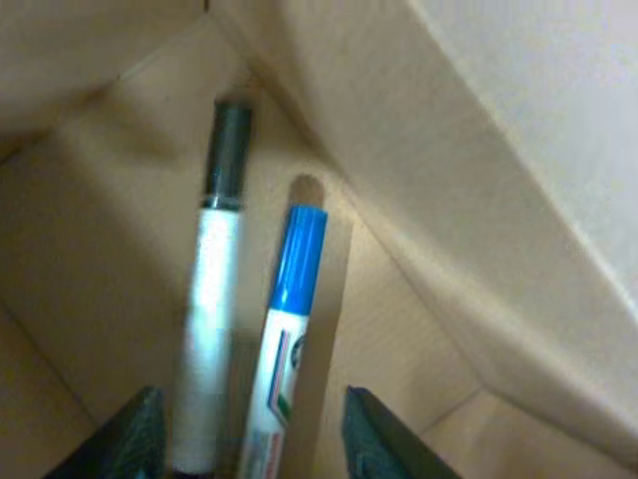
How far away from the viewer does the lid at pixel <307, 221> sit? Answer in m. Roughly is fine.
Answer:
0.16 metres
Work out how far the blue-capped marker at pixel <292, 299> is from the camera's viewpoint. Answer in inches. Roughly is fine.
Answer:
6 inches
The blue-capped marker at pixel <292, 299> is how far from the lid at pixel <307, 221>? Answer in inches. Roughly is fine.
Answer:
1 inch
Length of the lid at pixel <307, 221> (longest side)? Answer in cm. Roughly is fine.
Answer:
4 centimetres
